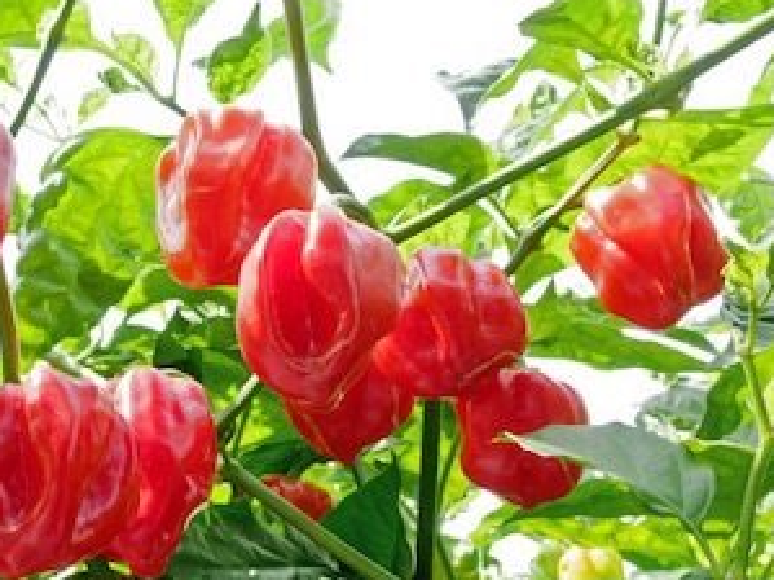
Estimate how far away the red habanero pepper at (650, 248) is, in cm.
47.3
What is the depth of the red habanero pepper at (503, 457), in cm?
46.5
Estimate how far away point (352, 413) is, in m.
0.439
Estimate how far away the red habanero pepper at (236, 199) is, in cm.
41.9
